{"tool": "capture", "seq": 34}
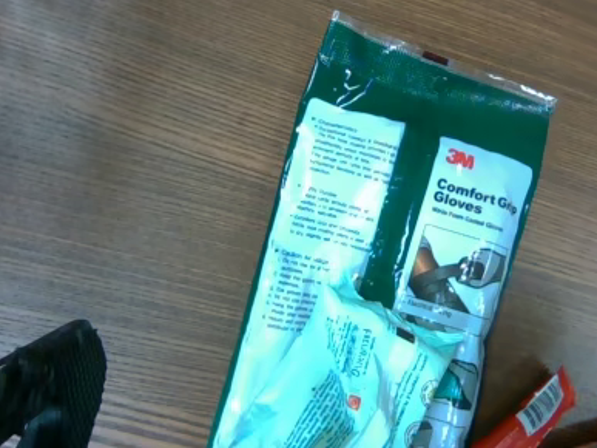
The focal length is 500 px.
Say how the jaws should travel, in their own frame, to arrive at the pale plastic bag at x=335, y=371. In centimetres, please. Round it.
The gripper-frame move from the fingertips to the pale plastic bag at x=335, y=371 is 1 cm to the left, 11 cm down and 9 cm forward.
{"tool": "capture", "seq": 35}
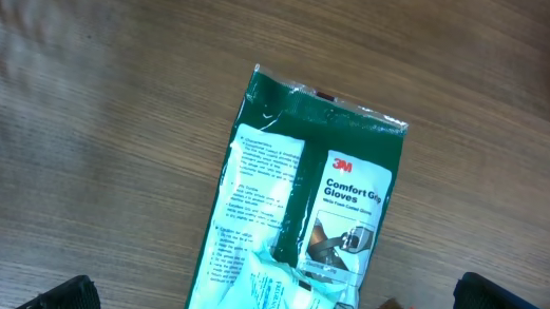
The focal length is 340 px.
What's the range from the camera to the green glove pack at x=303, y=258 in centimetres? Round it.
The green glove pack at x=303, y=258 has a depth from the camera of 25 cm.
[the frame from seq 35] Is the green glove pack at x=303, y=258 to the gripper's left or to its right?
With the gripper as reference, the green glove pack at x=303, y=258 sits to the right.
